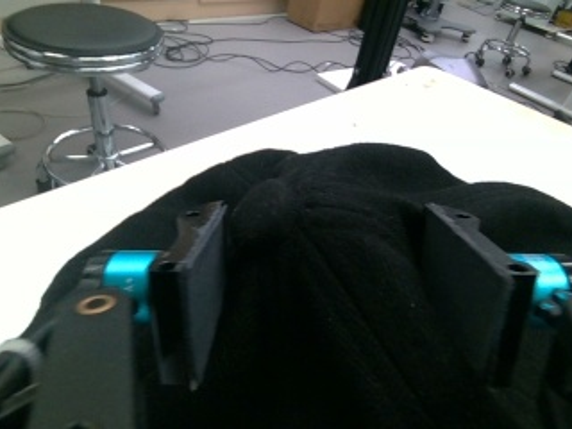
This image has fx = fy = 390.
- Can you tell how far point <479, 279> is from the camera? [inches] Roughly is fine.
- 3 inches
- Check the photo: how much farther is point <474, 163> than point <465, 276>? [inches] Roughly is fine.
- 10 inches
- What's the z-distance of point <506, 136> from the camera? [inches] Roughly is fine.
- 15 inches
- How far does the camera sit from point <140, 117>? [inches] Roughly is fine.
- 59 inches
